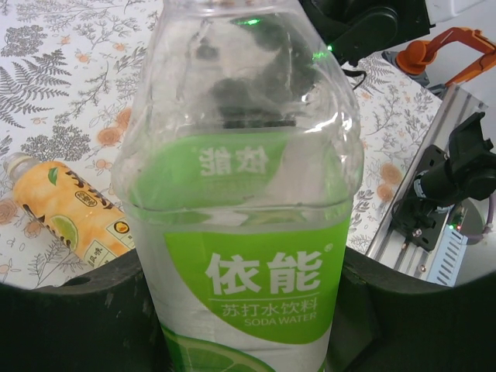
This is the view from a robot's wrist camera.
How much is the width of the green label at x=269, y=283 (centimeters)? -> About 4.1 cm across.
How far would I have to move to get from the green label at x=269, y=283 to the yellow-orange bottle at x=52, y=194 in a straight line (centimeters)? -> Just about 29.4 cm.
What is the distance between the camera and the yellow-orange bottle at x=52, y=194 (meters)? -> 0.297 m from the camera.
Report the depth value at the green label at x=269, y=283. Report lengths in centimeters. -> I'd say 8.0 cm.
